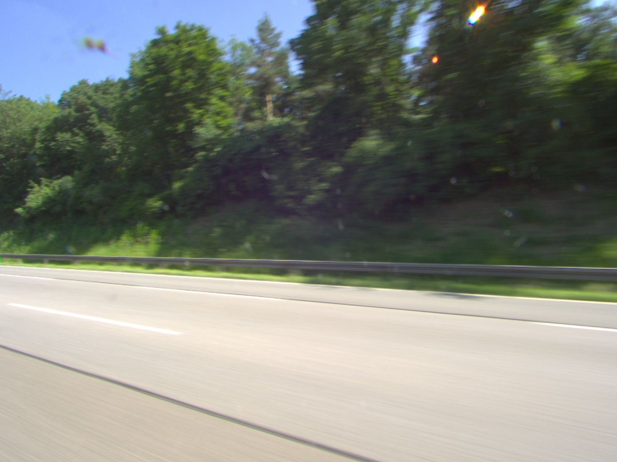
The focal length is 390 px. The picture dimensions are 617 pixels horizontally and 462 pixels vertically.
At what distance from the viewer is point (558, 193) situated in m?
16.5

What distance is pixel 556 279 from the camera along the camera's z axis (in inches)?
419

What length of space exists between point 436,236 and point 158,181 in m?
25.2

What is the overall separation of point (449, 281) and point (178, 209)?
2091 centimetres

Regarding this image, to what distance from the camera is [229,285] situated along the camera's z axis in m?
13.5

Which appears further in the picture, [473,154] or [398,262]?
[473,154]

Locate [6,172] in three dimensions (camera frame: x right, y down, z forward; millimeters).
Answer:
(-33510, -6244, 43308)

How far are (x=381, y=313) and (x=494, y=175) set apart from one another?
15.7 meters

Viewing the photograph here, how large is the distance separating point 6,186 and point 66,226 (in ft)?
48.3

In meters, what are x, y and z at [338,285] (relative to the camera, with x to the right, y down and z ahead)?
(1.03, 1.81, 13.47)

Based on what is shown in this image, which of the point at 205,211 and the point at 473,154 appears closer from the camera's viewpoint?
the point at 473,154

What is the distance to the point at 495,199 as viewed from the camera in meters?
18.1

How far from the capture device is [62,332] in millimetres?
6492

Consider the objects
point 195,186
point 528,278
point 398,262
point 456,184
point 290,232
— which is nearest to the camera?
point 528,278

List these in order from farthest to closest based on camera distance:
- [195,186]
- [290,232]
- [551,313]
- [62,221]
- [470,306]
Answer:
[62,221], [195,186], [290,232], [470,306], [551,313]

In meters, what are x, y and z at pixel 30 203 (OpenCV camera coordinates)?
(-27.03, -2.59, 37.92)

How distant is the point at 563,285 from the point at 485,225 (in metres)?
4.69

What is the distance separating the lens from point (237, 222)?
2468 centimetres

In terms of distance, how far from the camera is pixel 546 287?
12704 mm

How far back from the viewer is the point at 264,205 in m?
26.7

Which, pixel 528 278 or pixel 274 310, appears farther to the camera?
pixel 528 278

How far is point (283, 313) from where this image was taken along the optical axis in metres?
8.17

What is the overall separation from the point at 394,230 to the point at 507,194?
546 centimetres
